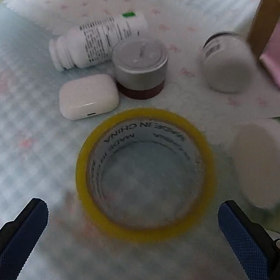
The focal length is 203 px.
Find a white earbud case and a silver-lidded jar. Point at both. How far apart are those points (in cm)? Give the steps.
White earbud case: pixel (88, 97), depth ~ 18.0 cm
Silver-lidded jar: pixel (142, 69), depth ~ 16.7 cm
Gap in the image plane ~ 5.4 cm
Depth gap = 18.0 - 16.7 = 1.3 cm
Straight-line distance = sqrt(gap in the image plane**2 + depth gap**2) = sqrt(5.4**2 + 1.3**2) = 5.6 cm
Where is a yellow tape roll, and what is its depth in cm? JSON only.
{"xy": [145, 174], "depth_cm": 16.5}
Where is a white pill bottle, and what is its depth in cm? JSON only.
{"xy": [98, 41], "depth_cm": 18.1}
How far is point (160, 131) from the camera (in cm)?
16.0
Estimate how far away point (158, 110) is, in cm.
15.2
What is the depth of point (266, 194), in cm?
11.9
